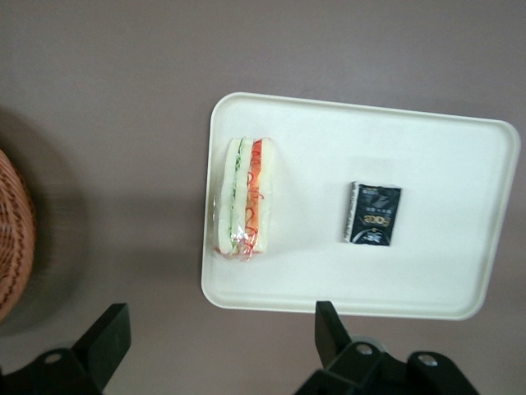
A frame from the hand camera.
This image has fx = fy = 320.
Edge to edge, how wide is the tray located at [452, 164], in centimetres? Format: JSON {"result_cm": 26.9}
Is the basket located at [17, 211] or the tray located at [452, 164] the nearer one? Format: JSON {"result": "basket"}
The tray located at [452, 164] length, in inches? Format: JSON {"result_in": 15.1}
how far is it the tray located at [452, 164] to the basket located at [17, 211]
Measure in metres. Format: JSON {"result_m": 0.497}
